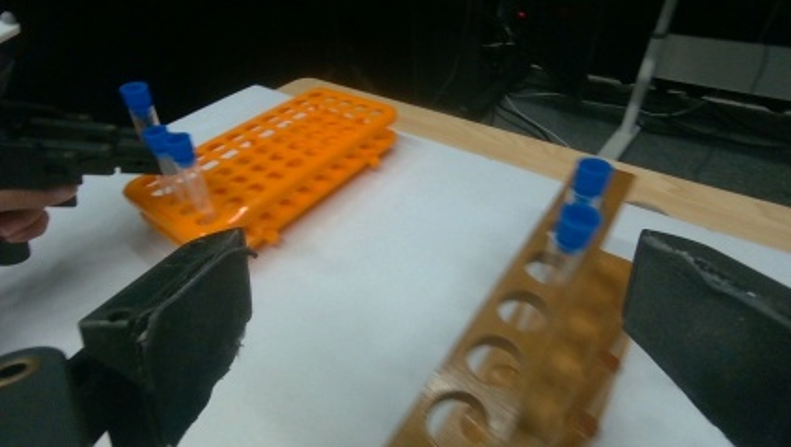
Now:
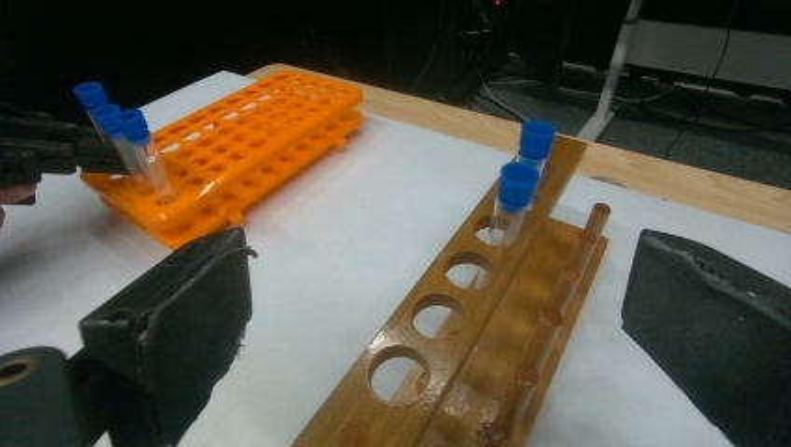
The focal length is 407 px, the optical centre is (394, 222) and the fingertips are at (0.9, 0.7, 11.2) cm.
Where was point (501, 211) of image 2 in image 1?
[556, 250]
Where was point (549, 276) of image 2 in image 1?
[593, 309]
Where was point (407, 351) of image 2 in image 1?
[462, 395]
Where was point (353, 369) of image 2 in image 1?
[410, 414]
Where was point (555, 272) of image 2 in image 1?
[599, 305]
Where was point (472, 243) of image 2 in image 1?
[524, 280]
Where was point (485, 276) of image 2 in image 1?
[538, 316]
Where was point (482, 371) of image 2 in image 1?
[529, 411]
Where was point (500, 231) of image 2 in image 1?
[552, 268]
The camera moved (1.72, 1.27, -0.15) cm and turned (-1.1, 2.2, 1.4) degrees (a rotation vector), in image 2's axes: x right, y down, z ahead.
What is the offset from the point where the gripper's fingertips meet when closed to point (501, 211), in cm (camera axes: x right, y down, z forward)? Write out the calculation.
Match in image 1: (556, 250)
Lens distortion: small
Corrected for the turn = (556, 250) rotated by (1.1, -2.2, -1.4) degrees = (539, 238)
Parallax in x = 539 - 501 = 38 px
Pixels from centre = 539 - 394 = 145 px
Depth = (focal length × move right - pixels from centre × move ahead) / parallax = (407 × 1.72 - 145 × (-0.15)) / 38 = (700.04 - (-21.75)) / 38 = 721.79 / 38 = 19.0 cm
Right of the camera = (x - centre x) × depth / focal length = (501 - 394) × 19.0 / 407 = 5.0 cm
Down from the camera = (y - centre y) × depth / focal length = (211 - 222) × 19.0 / 407 = -0.5 cm
From the fingertips = (right, down, depth) - fingertips = (5.0, -0.5, 19.0) - (0.9, 0.7, 11.2) = (4.1, -1.2, 7.8) cm
Between the fingers? no
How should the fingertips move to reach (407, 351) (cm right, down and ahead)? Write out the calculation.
Match in image 1: (462, 395)
Lens distortion: small
Corrected for the turn = (462, 395) rotated by (1.1, -2.2, -1.4) degrees = (450, 383)
Parallax in x = 450 - 407 = 43 px
Pixels from centre = 450 - 394 = 56 px
Depth = (focal length × move right - pixels from centre × move ahead) / parallax = (407 × 1.72 - 56 × (-0.15)) / 43 = (700.04 - (-8.4)) / 43 = 708.44 / 43 = 16.5 cm
Right of the camera = (x - centre x) × depth / focal length = (407 - 394) × 16.5 / 407 = 0.5 cm
Down from the camera = (y - centre y) × depth / focal length = (351 - 222) × 16.5 / 407 = 5.2 cm
From the fingertips = (right, down, depth) - fingertips = (0.5, 5.2, 16.5) - (0.9, 0.7, 11.2) = (-0.4, 4.5, 5.3) cm
Between the fingers? no
